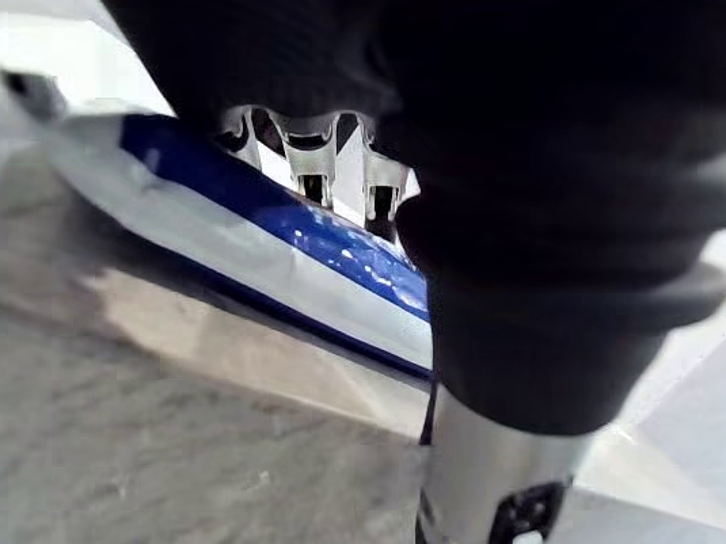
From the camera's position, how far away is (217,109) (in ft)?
0.27

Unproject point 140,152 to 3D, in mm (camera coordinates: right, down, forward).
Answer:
(-51, -27, 96)

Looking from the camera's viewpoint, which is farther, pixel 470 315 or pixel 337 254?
pixel 337 254

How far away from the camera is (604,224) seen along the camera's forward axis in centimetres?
4.8

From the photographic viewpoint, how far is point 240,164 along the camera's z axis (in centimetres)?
11.0

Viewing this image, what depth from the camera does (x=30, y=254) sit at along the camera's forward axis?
0.266 ft

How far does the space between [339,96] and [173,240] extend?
62 millimetres

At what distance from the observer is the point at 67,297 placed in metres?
0.08

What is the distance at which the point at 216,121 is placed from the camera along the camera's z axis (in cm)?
8.8

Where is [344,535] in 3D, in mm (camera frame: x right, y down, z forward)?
(-6, 77, 117)

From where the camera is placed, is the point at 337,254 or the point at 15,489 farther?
the point at 337,254

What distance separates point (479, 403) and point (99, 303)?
0.07m

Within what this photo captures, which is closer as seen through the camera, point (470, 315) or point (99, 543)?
point (470, 315)

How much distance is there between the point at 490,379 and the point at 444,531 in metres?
0.05

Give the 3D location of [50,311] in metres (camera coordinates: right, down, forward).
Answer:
(-0.059, 0.008, 0.078)

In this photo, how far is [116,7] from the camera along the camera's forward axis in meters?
0.06

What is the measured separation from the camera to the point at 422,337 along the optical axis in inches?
5.00

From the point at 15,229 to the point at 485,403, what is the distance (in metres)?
0.10

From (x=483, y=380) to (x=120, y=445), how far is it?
0.08m

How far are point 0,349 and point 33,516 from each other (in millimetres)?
35

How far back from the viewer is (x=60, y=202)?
98mm
